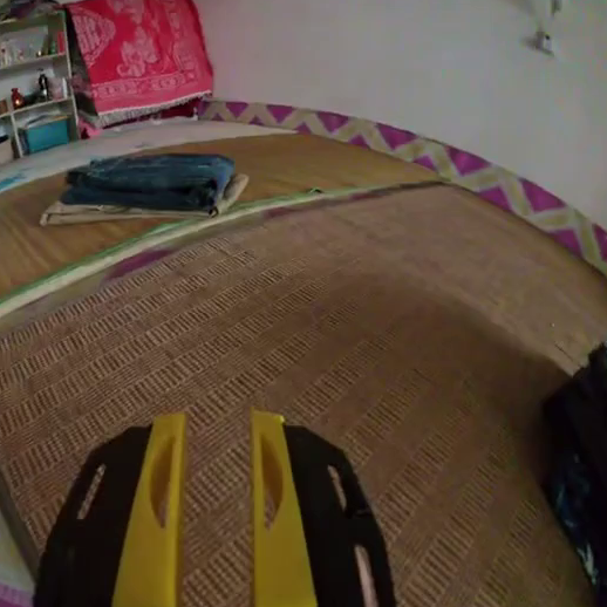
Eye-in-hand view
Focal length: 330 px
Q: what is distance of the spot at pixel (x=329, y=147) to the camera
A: 166.8 cm
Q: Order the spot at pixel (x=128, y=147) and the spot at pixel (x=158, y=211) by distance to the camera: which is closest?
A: the spot at pixel (x=158, y=211)
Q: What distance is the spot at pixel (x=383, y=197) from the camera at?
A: 98.1 cm
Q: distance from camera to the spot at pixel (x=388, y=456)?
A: 27.5 cm
